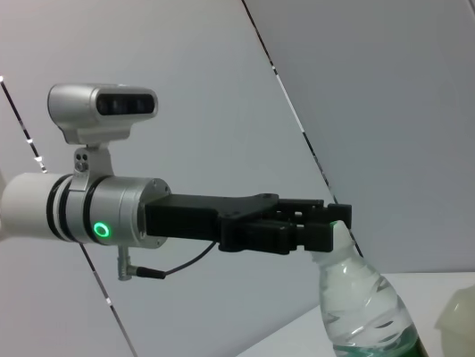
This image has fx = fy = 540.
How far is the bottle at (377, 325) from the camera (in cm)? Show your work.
Actual size ≈ 5.9 cm
Opposite edges: (333, 346), (407, 312)
Apparent size = √((407 - 333)² + (346 - 312)²) = 81 px
Distance from the camera = focal length × actual size / apparent size = 540 × 5.9 / 81 = 39.3 cm
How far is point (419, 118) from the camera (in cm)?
69.1
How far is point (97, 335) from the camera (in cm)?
78.8
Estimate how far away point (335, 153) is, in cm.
88.1
